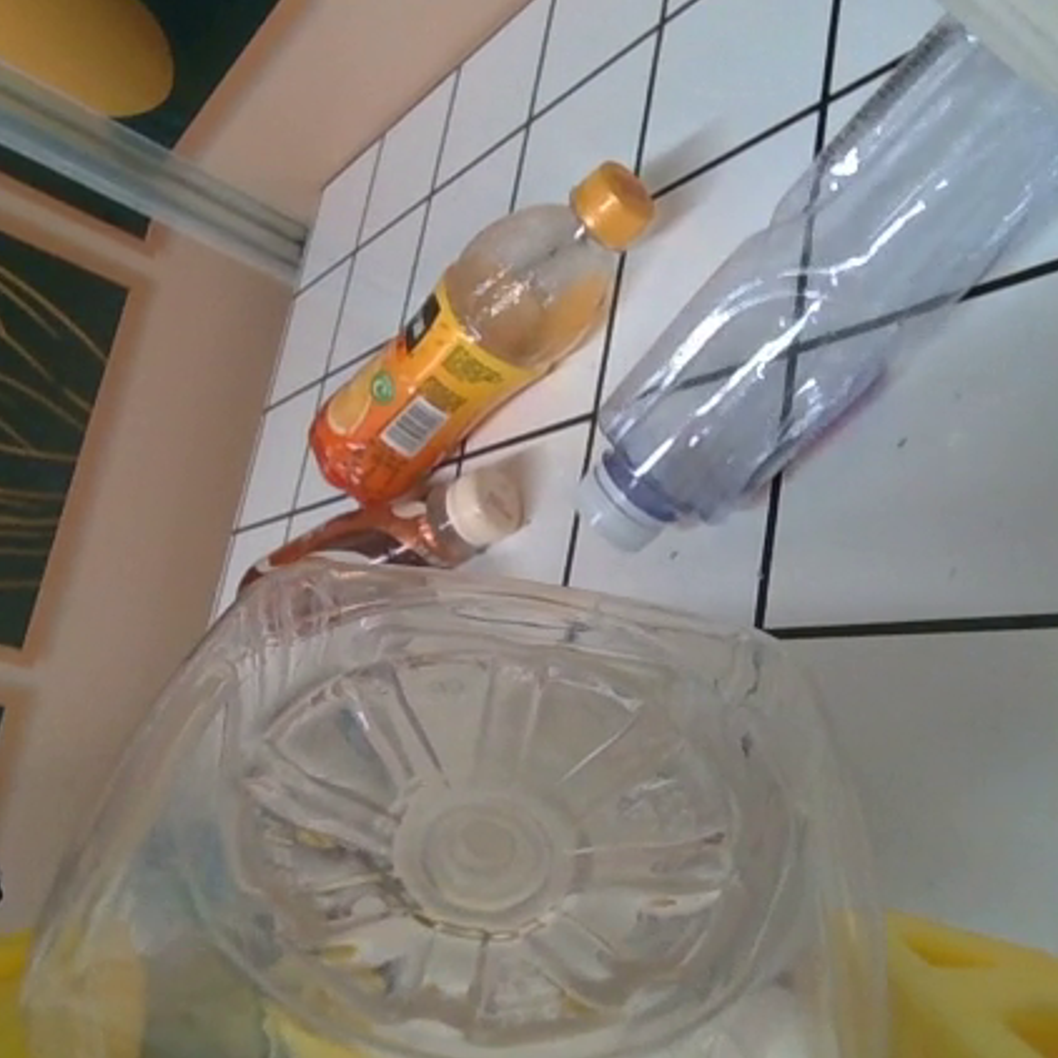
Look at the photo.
* **the orange-capped bottle @ (527, 292) span across:** 5.7 cm
* **the orange-capped bottle @ (527, 292) maximum length:** 20.1 cm
* **depth of the orange-capped bottle @ (527, 292):** 41.5 cm
* **estimated width of the white cap @ (482, 500):** 3.3 cm
* **estimated depth of the white cap @ (482, 500):** 42.4 cm
